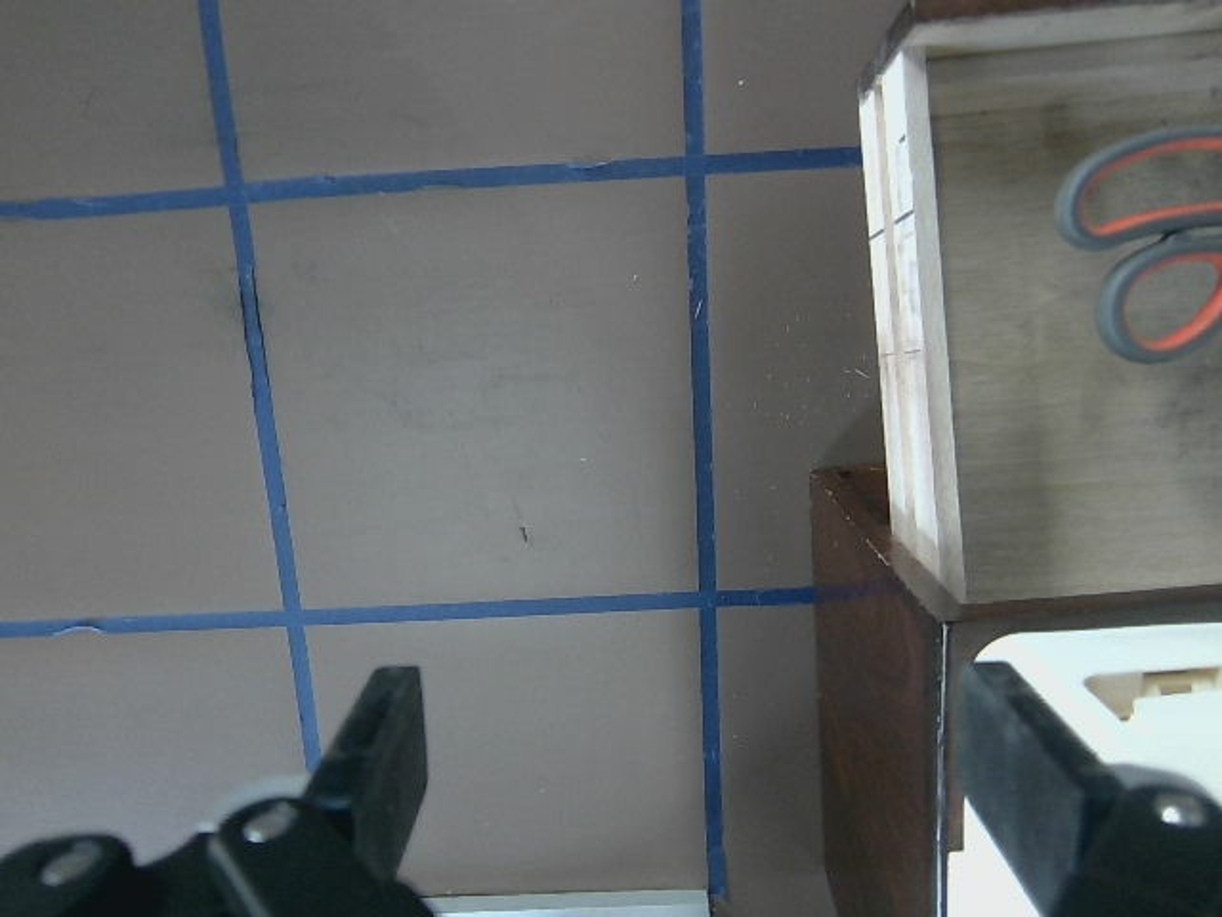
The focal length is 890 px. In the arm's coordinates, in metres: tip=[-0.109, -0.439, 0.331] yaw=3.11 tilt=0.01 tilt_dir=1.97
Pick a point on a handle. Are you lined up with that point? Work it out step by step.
Handle: pixel (1180, 249)
Going straight down, the gripper lands at: (659, 400)
Gap right in the picture: about 0.205 m
Gap up in the picture: about 0.075 m
Picture right, in the arm's axes = (cos(yaw), sin(yaw)) = (cos(3.11), sin(3.11)) = (-1.000, 0.032)
Picture up, in the arm's axes = (-sin(yaw), cos(yaw)) = (-0.032, -1.000)
Move = gap right * picture right + gap up * picture up = 0.205 * (-1.000, 0.032) + 0.075 * (-0.032, -1.000) = (-0.207, -0.068) m
Goal = tip + move = (-0.109, -0.439) + (-0.207, -0.068) = (-0.316, -0.507) m
Length of the move = sqrt((-0.207)^2 + (-0.068)^2) = 0.218 m
Lined up (within 0.02 m)? 0.218 >= 0.02, so no
